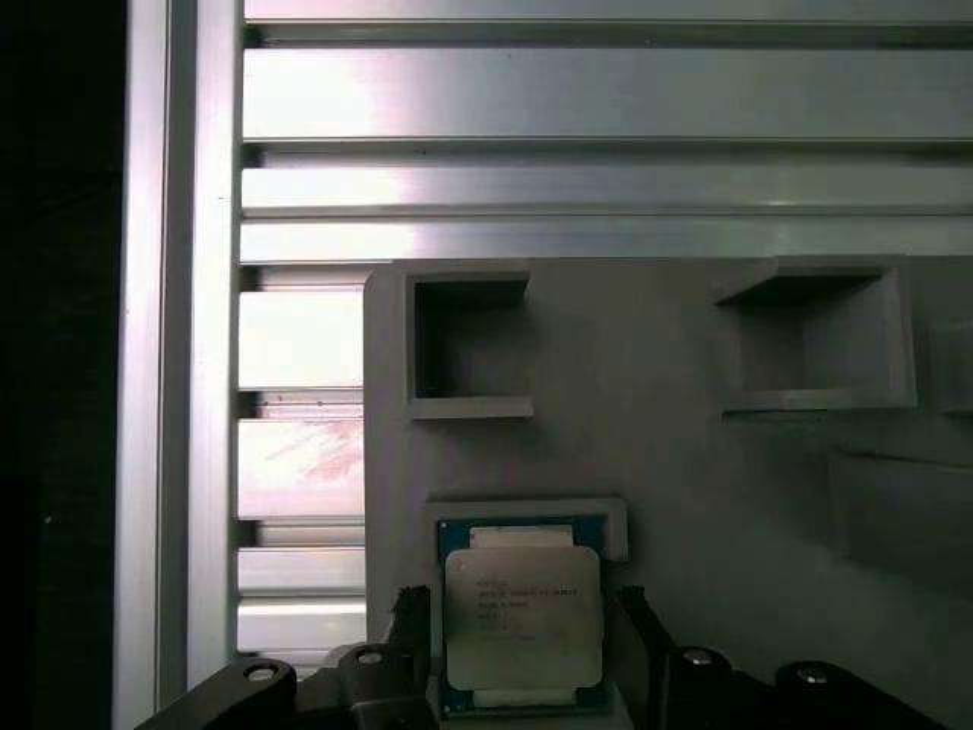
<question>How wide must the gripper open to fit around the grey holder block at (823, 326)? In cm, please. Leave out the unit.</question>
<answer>4.8</answer>
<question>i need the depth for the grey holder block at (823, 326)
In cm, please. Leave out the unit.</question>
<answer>17.3</answer>
